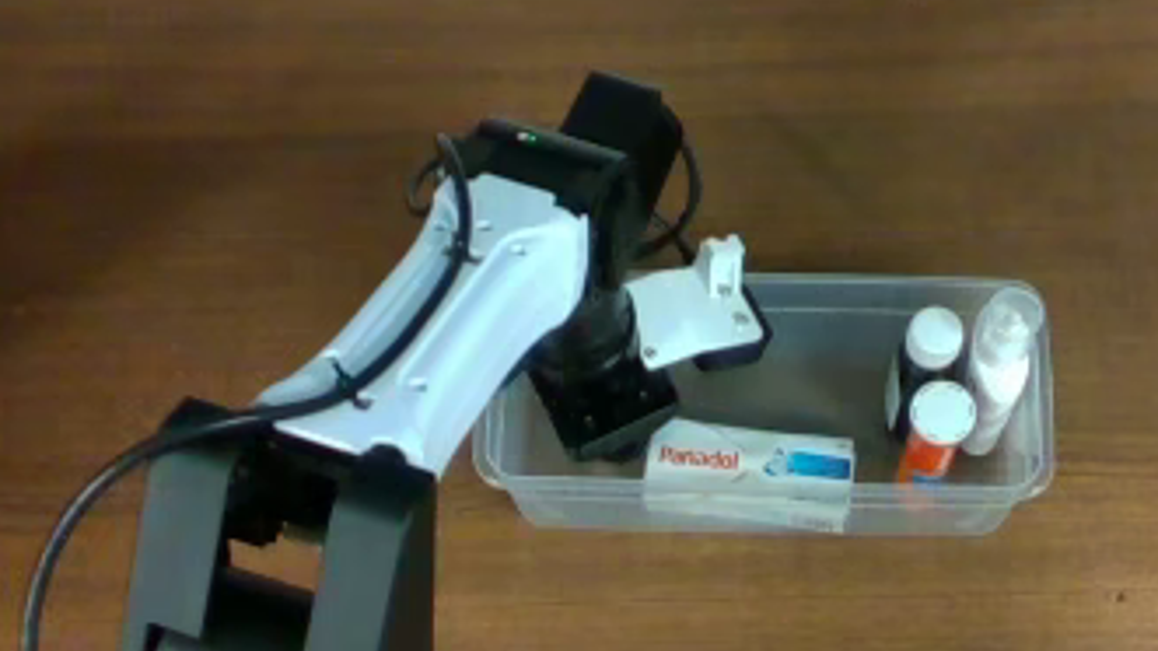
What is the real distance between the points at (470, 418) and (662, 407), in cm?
23.2
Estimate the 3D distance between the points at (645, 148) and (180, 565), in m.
0.343
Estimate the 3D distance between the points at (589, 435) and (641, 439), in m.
0.078
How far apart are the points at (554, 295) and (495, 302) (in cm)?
5.5
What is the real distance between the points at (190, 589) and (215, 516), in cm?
2.8
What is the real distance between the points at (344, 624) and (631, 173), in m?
0.275
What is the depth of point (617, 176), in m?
0.694
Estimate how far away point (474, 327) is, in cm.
59.6
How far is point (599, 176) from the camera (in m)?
0.677
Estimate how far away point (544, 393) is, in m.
0.845
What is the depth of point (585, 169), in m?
0.680
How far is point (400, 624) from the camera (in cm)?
53.2
